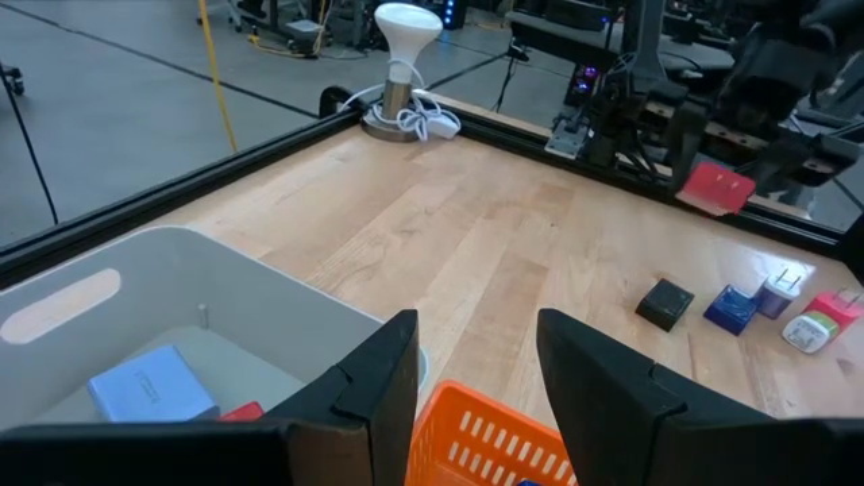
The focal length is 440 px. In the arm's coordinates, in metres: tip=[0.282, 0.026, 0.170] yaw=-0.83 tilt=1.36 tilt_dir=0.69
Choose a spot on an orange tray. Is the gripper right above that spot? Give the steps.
Orange tray: pixel (478, 444)
Where the gripper would land: below the picture
Gap right in the picture ≈ 0.046 m
Gap up in the picture ≈ 0.065 m
Picture right, in the arm's axes = (cos(yaw), sin(yaw)) = (cos(-0.83), sin(-0.83)) = (0.675, -0.738)
Picture up, in the arm's axes = (-sin(yaw), cos(yaw)) = (0.738, 0.675)
Move = gap right × picture right + gap up × picture up = 0.046 × (0.675, -0.738) + 0.065 × (0.738, 0.675) = (0.079, 0.010) m
New position = tip + move = (0.282, 0.026) + (0.079, 0.010) = (0.361, 0.036) m
Distance to move = √(0.079² + 0.010²) = 0.080 m
Lined up (within 0.02 m)? 0.080 ≥ 0.02, so no
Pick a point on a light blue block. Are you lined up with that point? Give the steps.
Light blue block: pixel (149, 390)
Where the gripper would land: below the picture
Gap right in the picture ≈ -0.137 m
Gap up in the picture ≈ 0.075 m
Picture right, in the arm's axes = (cos(yaw), sin(yaw)) = (cos(-0.83), sin(-0.83)) = (0.675, -0.738)
Picture up, in the arm's axes = (-sin(yaw), cos(yaw)) = (0.738, 0.675)
Move = gap right × picture right + gap up × picture up = -0.137 × (0.675, -0.738) + 0.075 × (0.738, 0.675) = (-0.037, 0.152) m
New position = tip + move = (0.282, 0.026) + (-0.037, 0.152) = (0.245, 0.178) m
Distance to move = √((-0.037)² + 0.152²) = 0.156 m
Lined up (within 0.02 m)? 0.156 ≥ 0.02, so no
